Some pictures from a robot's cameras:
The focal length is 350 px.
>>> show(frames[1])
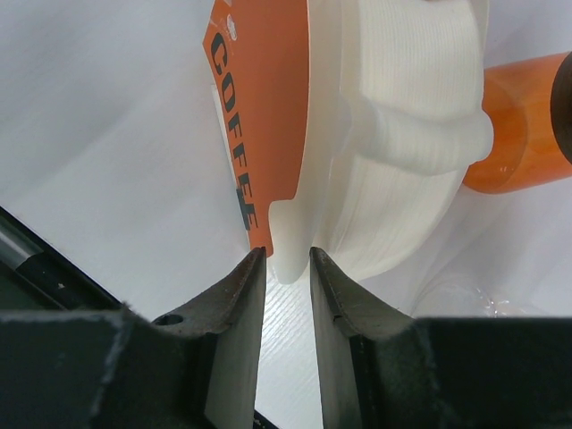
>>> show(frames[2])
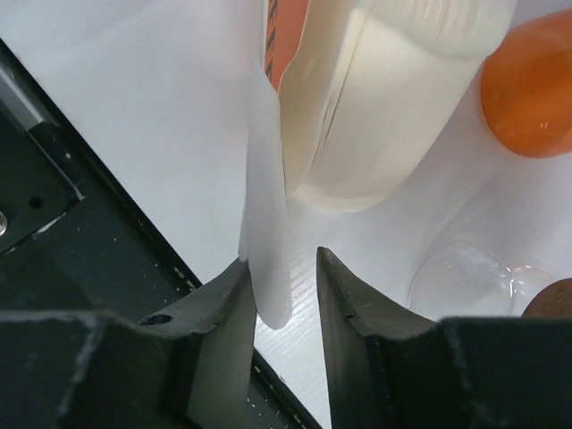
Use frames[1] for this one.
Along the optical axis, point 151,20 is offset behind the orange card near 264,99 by 55mm.
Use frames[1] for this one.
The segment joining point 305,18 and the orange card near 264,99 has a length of 34mm.
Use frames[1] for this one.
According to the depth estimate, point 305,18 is 115mm from the camera.
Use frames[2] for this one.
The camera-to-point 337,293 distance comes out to 94mm.
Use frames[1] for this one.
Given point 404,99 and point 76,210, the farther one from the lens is point 76,210.
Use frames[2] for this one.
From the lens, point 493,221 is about 239mm away.
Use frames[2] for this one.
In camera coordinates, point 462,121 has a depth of 229mm.
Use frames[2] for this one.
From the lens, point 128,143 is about 187mm away.
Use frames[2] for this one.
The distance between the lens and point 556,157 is 246mm.
